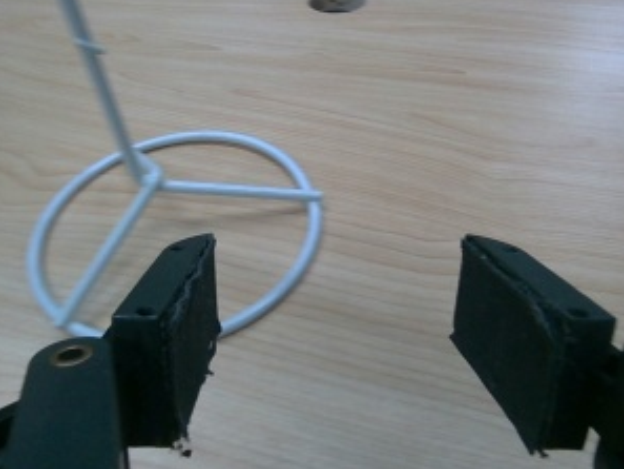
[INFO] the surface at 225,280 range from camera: 193 millimeters
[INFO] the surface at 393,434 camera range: 149 millimeters
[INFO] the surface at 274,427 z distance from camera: 152 millimeters
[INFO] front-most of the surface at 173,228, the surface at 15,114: the surface at 173,228
